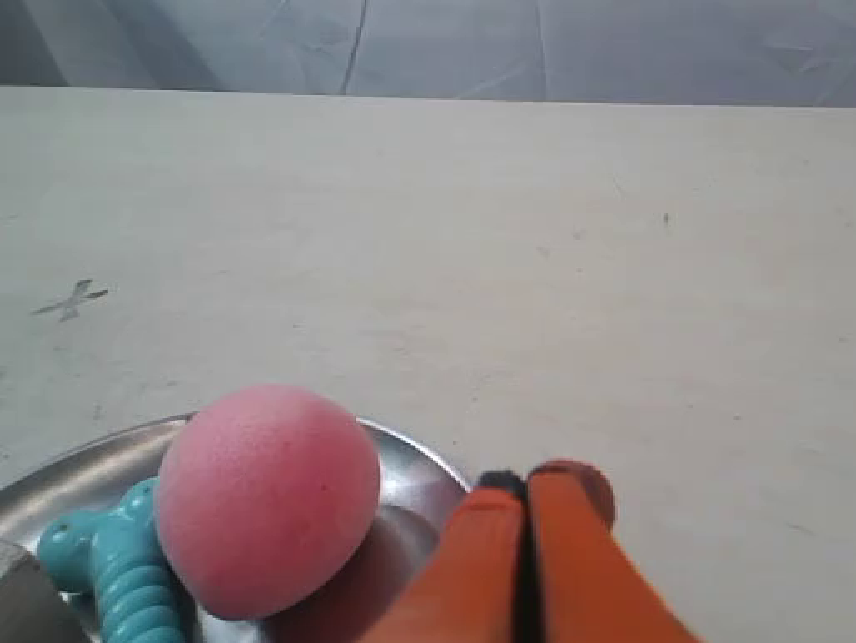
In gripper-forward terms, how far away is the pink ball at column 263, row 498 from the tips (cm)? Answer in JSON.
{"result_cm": 13.3}
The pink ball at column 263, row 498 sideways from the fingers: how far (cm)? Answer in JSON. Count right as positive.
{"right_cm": -8.6}
